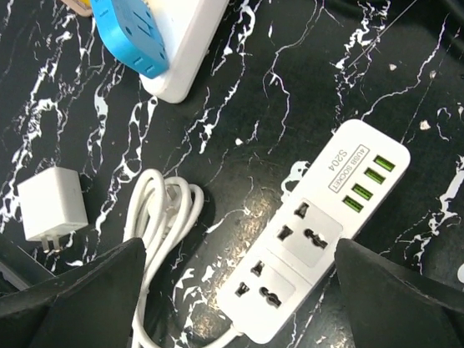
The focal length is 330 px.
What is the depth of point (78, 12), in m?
0.339
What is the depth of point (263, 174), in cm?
25.9
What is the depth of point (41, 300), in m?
0.080
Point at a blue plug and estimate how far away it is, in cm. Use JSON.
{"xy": [129, 35], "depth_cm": 20.8}
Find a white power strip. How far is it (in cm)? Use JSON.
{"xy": [361, 163], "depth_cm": 20.5}
